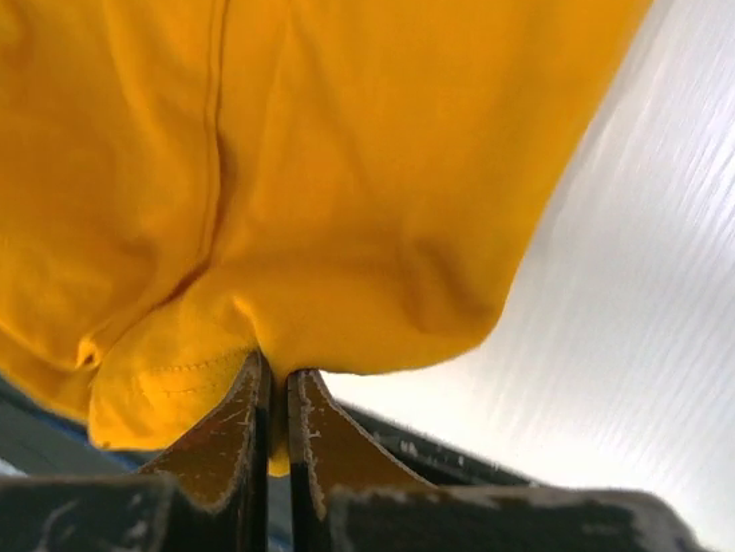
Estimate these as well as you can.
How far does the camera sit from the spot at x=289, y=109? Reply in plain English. I'd say 7.0 inches.
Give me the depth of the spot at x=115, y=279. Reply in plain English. Around 6.7 inches.
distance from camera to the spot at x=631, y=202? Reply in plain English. Around 6.5 inches.
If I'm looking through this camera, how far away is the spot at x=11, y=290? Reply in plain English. 6.1 inches, roughly.
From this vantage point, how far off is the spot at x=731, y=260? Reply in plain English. Approximately 6.4 inches.
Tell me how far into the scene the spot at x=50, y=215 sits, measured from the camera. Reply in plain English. I'd estimate 6.6 inches.
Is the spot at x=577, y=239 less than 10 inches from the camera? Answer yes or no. yes
